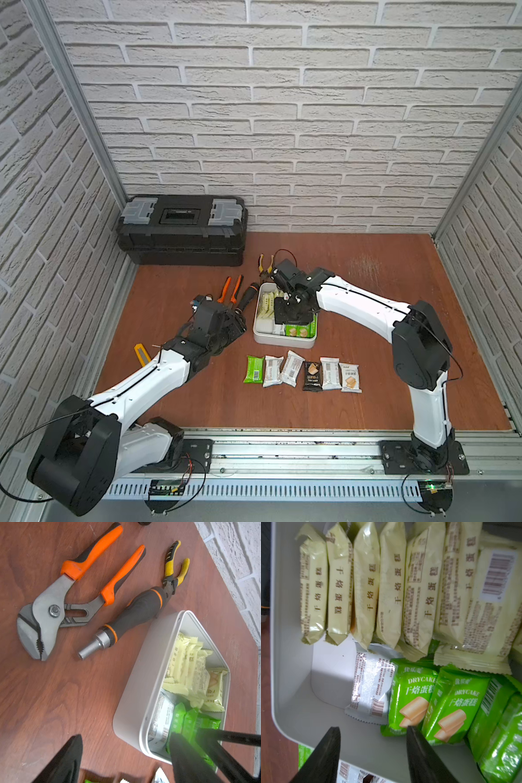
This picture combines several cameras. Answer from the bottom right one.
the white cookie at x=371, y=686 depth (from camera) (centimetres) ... 15.9
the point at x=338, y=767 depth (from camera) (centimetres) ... 18.3
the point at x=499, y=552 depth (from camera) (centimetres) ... 9.8
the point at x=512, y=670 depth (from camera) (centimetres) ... 12.7
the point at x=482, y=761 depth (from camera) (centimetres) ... 12.0
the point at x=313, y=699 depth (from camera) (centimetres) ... 16.8
